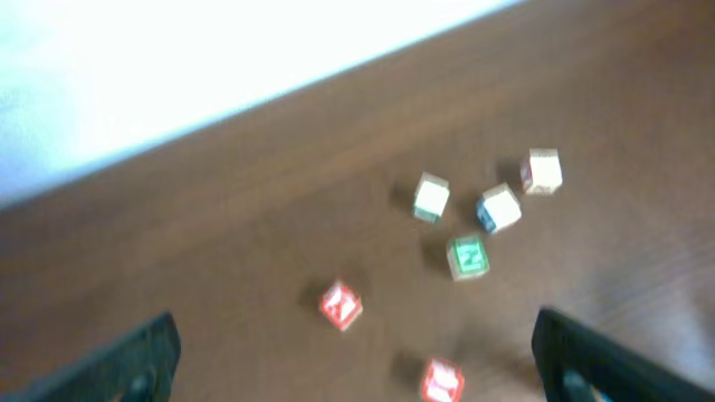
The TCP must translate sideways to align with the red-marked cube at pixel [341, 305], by 17 mm to the left.
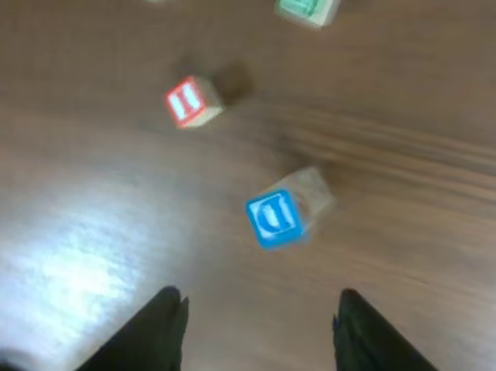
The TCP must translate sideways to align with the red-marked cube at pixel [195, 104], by 51 mm to the left.
